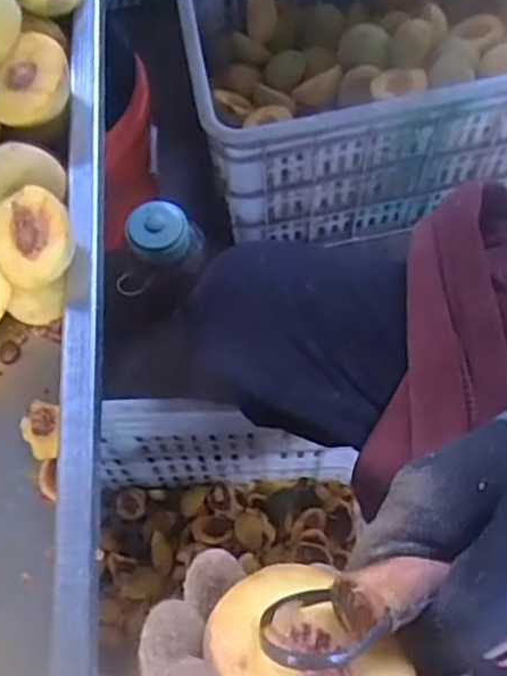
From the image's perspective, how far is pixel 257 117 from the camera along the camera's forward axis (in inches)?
36.80

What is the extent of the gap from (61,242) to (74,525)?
17.3 centimetres

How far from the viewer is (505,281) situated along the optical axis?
0.45 meters

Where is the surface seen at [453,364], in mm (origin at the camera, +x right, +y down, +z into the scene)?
(126, 17, 437)

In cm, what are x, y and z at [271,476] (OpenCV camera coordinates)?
(2.1, 16.4, 81.2)

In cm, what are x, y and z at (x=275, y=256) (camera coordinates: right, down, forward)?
(1.5, -5.5, 46.7)

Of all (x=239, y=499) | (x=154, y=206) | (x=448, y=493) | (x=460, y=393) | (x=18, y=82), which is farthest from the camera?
(x=239, y=499)

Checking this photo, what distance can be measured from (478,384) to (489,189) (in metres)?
0.13

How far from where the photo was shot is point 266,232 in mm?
958

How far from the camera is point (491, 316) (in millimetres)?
440

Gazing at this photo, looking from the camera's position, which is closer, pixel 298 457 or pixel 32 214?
pixel 32 214

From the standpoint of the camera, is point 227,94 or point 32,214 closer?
point 32,214

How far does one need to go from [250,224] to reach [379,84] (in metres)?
0.25

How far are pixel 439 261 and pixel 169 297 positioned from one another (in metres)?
0.35

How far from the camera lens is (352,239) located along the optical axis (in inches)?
40.58

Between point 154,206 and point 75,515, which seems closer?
point 75,515

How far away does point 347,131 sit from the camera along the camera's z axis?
0.80m

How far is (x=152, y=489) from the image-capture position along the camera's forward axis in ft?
2.75

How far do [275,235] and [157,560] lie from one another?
0.46 meters

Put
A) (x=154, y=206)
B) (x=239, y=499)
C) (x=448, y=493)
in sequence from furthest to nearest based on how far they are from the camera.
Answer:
(x=239, y=499) > (x=154, y=206) > (x=448, y=493)

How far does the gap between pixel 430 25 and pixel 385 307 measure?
0.60 meters

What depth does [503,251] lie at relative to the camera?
1.523ft

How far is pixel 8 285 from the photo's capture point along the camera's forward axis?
47.2cm
